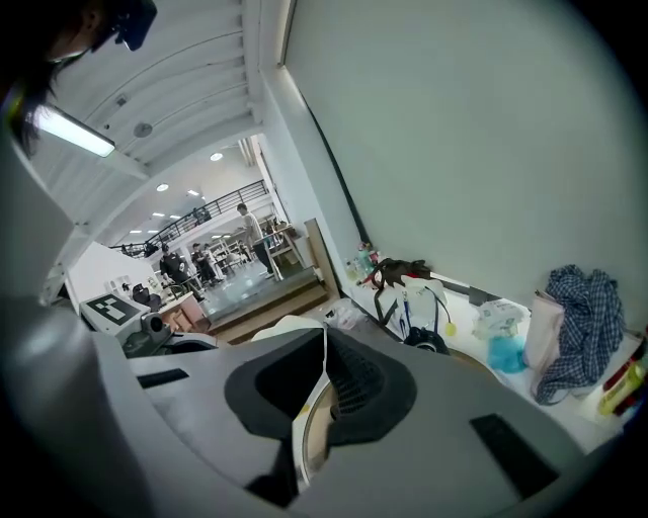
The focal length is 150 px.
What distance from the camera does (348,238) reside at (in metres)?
1.252

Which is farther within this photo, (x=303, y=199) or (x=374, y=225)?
(x=303, y=199)

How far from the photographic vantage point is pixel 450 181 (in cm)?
43.0

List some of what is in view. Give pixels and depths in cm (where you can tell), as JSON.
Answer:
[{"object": "teapot", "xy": [428, 341], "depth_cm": 30.0}, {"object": "tea bag", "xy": [307, 408]}]

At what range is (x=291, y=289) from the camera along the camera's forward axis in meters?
2.106

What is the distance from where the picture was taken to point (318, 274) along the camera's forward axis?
2.310m

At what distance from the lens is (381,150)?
65.7cm

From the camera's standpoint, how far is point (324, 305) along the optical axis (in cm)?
180.3

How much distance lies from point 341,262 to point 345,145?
0.886 meters

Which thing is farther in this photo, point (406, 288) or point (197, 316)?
point (197, 316)

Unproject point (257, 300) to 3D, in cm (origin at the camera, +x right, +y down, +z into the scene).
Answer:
(-99.6, 68.3, 211.9)

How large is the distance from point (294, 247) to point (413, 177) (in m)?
2.030

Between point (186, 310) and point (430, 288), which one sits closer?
point (430, 288)

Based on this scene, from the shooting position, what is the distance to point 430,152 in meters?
0.439

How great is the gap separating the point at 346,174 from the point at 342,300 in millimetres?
966

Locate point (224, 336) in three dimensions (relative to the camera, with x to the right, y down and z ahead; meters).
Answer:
(-1.330, 1.079, 1.680)

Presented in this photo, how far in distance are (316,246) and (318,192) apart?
2.734 feet

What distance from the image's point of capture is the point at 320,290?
1976 millimetres
